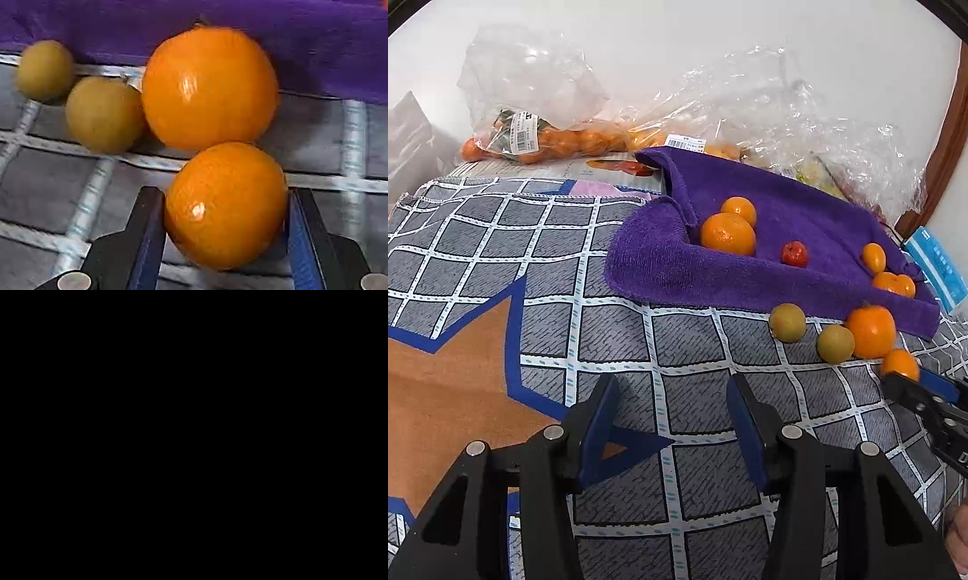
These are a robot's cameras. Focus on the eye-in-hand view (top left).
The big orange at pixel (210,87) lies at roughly 12.9 cm from the camera.
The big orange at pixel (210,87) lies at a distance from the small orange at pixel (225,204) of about 3.7 cm.
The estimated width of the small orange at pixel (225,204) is 3.4 cm.
